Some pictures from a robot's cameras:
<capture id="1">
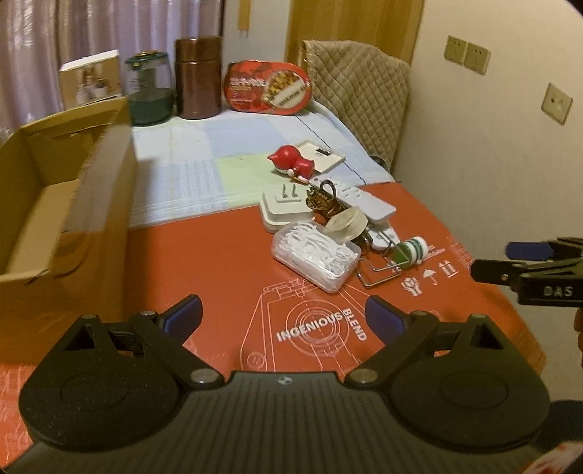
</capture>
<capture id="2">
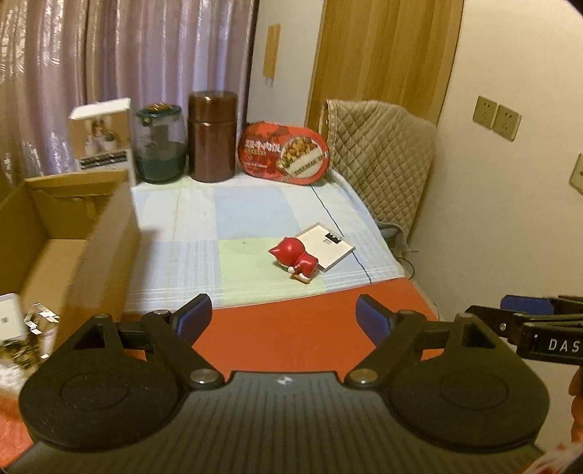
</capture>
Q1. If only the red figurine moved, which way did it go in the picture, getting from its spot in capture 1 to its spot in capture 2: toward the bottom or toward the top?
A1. toward the bottom

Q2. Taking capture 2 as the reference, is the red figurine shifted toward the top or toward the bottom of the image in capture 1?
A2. toward the top

